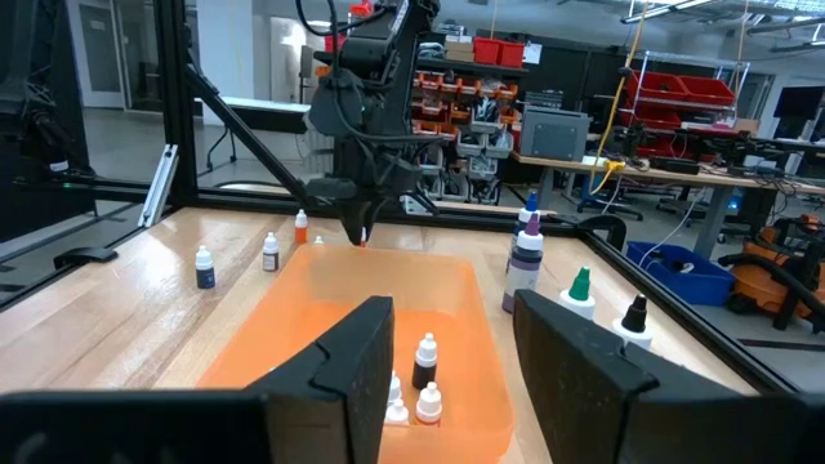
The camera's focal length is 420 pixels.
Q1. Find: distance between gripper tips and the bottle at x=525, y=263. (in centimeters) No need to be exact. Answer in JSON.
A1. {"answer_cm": 38}

